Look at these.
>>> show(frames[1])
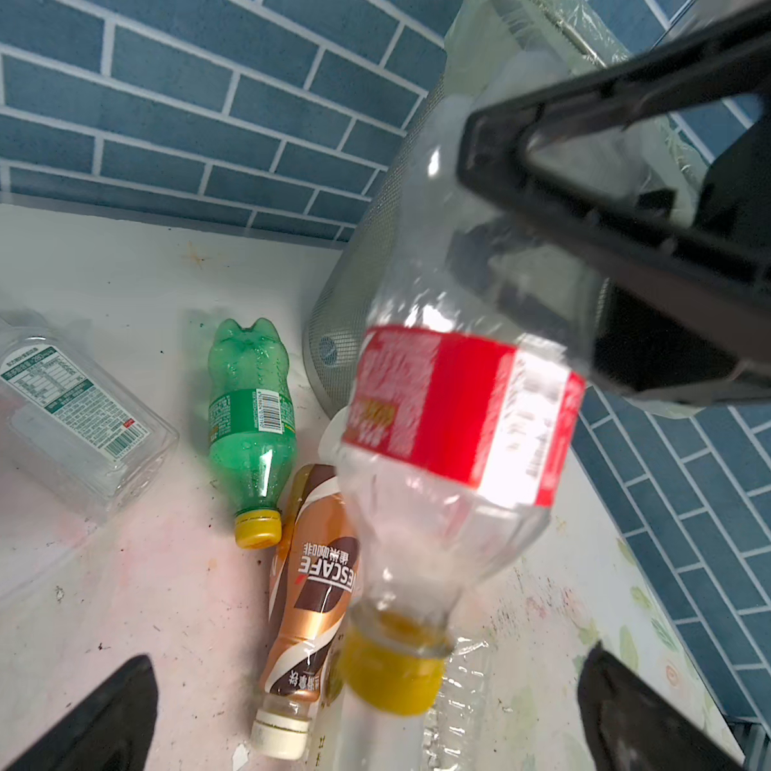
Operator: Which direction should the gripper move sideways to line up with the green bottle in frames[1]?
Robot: left
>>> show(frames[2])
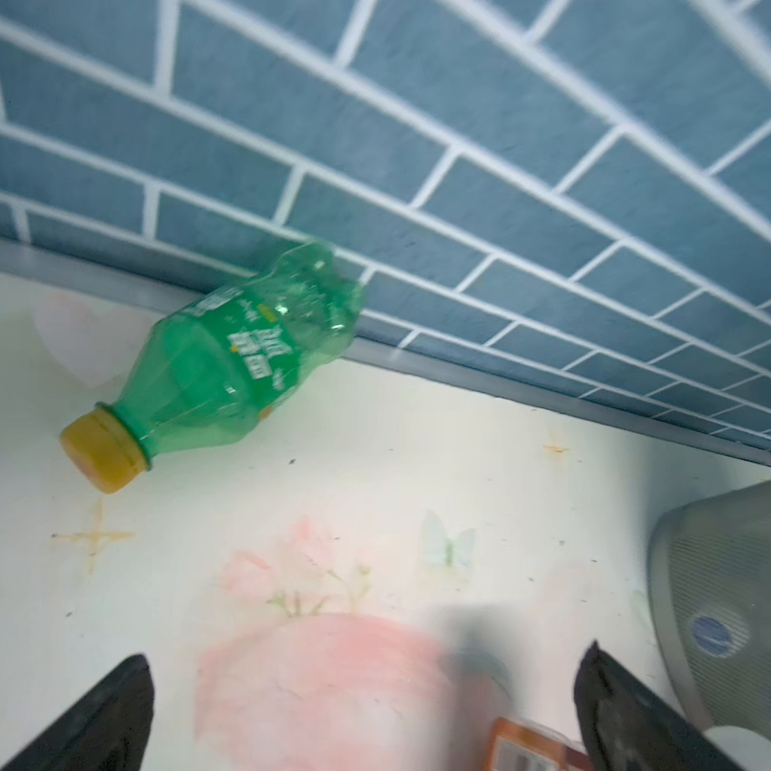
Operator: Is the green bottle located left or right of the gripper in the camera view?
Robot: left
